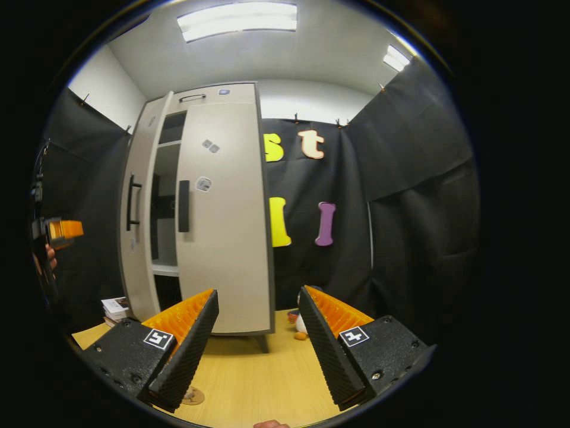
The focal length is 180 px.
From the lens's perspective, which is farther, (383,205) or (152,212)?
(383,205)

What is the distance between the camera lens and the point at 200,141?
0.452 metres

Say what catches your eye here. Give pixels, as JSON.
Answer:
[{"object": "penguin toy", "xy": [299, 323]}, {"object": "wooden table", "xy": [258, 380]}, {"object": "small round brown disc", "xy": [194, 395]}]

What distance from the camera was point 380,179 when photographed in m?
1.046

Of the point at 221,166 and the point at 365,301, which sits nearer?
the point at 221,166

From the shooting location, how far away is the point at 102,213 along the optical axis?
55.2 cm

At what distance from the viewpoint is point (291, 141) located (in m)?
1.152

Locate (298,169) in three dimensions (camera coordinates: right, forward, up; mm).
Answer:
(97, 1123, 326)

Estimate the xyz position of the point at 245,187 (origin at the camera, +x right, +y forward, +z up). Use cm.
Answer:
(-10.2, 46.5, 8.0)

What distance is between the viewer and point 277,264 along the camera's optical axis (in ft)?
3.343

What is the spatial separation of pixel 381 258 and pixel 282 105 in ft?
4.977

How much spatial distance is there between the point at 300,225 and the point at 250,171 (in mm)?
667

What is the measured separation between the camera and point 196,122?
1.515ft

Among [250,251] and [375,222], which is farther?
[375,222]

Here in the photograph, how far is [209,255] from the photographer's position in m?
0.412

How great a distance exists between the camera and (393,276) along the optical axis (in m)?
0.911

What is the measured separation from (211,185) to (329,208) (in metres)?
0.842

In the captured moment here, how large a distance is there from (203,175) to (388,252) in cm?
113.4
